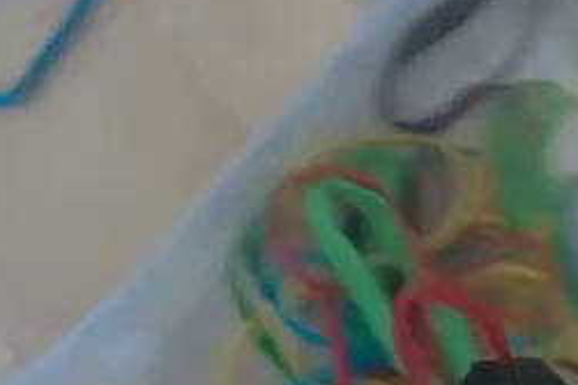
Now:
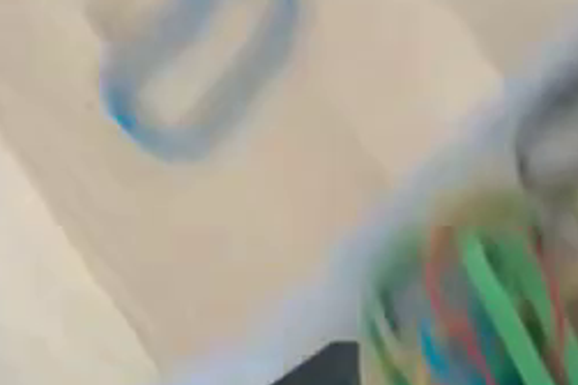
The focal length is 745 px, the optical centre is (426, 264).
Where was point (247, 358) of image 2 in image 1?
[103, 332]
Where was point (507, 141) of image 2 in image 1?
[369, 87]
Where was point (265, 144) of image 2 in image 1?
[100, 96]
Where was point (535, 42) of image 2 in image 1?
out of view
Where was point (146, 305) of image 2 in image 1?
out of view
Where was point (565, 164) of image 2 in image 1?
[430, 106]
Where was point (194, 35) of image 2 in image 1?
out of view
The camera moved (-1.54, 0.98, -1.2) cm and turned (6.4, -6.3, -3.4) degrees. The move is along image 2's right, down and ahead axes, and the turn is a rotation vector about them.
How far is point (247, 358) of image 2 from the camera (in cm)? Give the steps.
Match in image 1: (103, 332)
Lens distortion: small
Corrected for the turn = (103, 332) rotated by (-6.4, 6.3, 3.4) degrees = (187, 396)
Disparity in x = 187 − 247 = -60 px
Pixels from centre = 187 − 426 = -239 px
Depth = (focal length × move right − pixels from centre × move ahead) ÷ disparity = (745 × (-1.54) − (-239) × (-1.2)) ÷ (-60) = (-1147.3 − 286.8) ÷ (-60) = -1434.1 ÷ (-60) = 23.9 cm
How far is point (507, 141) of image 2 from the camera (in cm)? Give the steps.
Match in image 1: (369, 87)
Lens distortion: small
Corrected for the turn = (369, 87) rotated by (-6.4, 6.3, 3.4) degrees = (459, 173)
Disparity in x = 459 − 507 = -48 px
Pixels from centre = 459 − 426 = 33 px
Depth = (focal length × move right − pixels from centre × move ahead) ÷ disparity = (745 × (-1.54) − 33 × (-1.2)) ÷ (-48) = (-1147.3 − (-39.6)) ÷ (-48) = -1107.7 ÷ (-48) = 23.1 cm
